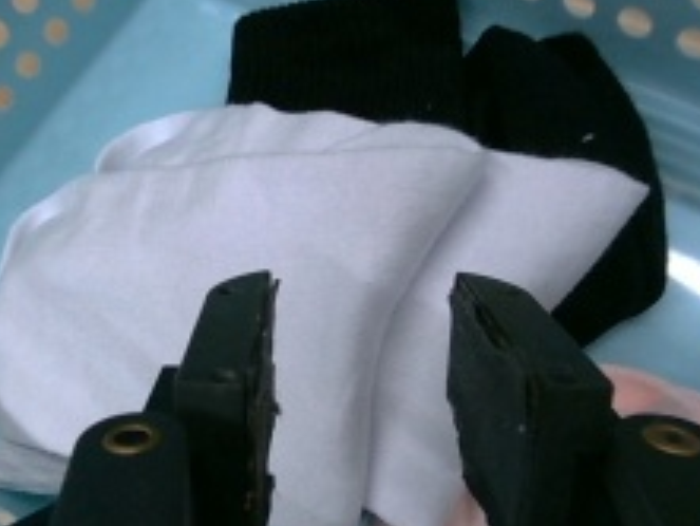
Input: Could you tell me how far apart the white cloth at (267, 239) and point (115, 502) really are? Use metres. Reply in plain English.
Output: The actual distance between the white cloth at (267, 239) and point (115, 502) is close to 0.099 metres.
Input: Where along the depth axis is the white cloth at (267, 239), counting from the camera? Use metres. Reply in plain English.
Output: The distance from the camera to the white cloth at (267, 239) comes out to 0.154 metres.
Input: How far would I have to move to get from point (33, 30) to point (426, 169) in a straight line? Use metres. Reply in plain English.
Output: As the crow flies, point (33, 30) to point (426, 169) is 0.156 metres.
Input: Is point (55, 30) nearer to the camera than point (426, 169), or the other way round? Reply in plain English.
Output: Of point (426, 169) and point (55, 30), the shallower in depth is point (426, 169).
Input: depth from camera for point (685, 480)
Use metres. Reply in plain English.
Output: In this image, the depth of point (685, 480) is roughly 0.064 metres.
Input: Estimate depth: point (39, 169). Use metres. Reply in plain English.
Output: The distance between the lens and point (39, 169) is 0.235 metres.
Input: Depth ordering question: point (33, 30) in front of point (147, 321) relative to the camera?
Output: no
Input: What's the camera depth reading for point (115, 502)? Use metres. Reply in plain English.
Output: Relative to the camera, point (115, 502) sits at a depth of 0.058 metres.
